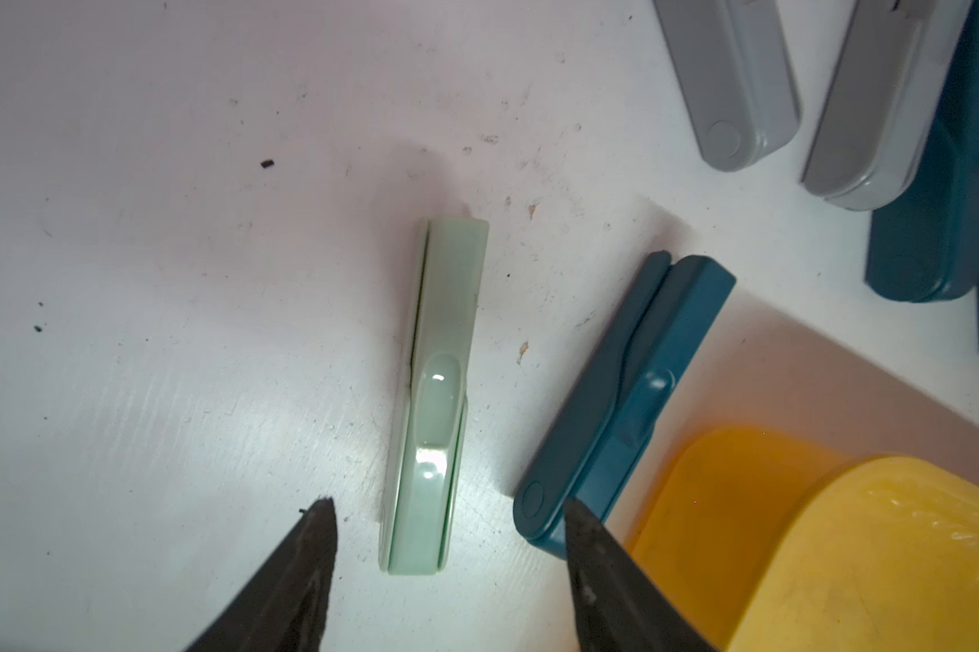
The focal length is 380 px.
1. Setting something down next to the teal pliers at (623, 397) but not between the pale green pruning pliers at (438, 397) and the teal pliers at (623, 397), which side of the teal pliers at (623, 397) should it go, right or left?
right
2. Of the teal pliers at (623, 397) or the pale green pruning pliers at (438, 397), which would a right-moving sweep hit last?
the teal pliers
